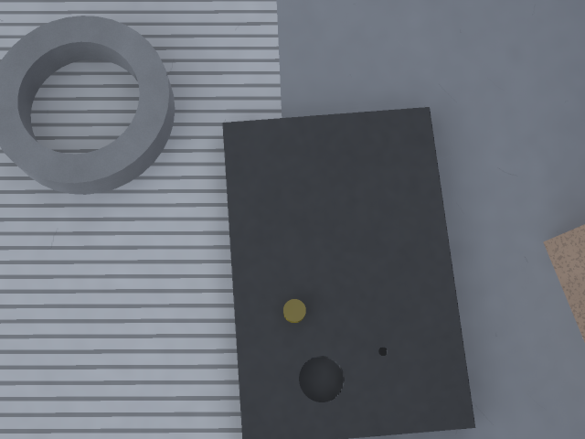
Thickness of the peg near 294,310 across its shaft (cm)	1.3
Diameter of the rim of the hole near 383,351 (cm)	0.5
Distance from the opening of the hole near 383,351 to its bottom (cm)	0.4
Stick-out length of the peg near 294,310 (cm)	0.7
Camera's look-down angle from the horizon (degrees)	75
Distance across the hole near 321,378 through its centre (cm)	2.6
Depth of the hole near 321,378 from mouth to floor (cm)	0.9
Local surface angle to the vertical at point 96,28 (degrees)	90
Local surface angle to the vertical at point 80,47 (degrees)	0
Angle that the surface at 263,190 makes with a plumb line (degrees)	90
